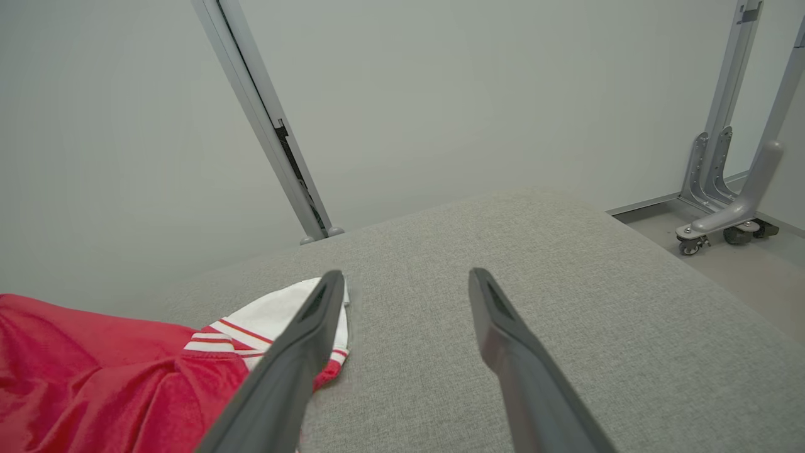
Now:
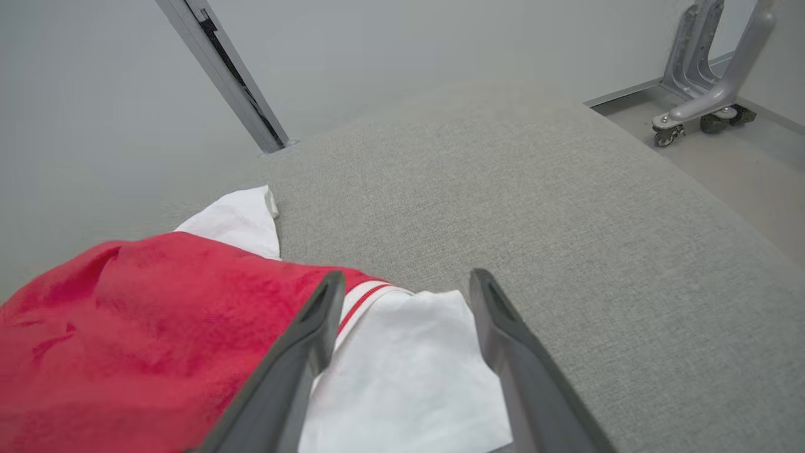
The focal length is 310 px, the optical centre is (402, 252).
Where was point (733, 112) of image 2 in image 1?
[756, 226]
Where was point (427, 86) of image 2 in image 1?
[460, 190]
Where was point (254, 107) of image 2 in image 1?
[306, 197]
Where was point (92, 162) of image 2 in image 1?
[154, 232]
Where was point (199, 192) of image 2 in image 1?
[253, 270]
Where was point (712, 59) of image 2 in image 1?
[727, 177]
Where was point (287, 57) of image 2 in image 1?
[342, 160]
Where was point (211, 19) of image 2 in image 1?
[285, 126]
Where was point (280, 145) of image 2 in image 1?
[323, 231]
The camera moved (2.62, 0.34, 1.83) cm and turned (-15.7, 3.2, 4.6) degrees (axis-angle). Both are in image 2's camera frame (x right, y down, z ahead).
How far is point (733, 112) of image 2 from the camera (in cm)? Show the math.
Match in image 1: (756, 226)
Lens distortion: too large to triangulate
Depth: about 66.7 cm
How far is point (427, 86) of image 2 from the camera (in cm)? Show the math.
Match in image 1: (460, 190)
Lens distortion: small
Corrected for the turn = (460, 190) rotated by (15.7, -3.2, -4.6) degrees = (438, 91)
Disparity in x = 438 - 427 = 11 px
Pixels from centre = 438 - 402 = 36 px
Depth = (focal length * move right - pixels from centre * move ahead) / disparity = (310 * 2.62 - 36 * 1.83) / 11 = (812.2 - 65.88) / 11 = 746.32 / 11 = 67.8 cm
